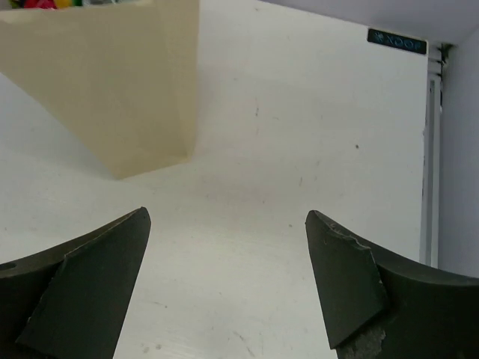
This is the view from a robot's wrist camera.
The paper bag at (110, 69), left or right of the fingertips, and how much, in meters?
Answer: left 0.103 m
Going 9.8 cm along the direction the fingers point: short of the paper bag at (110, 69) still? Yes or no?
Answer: yes
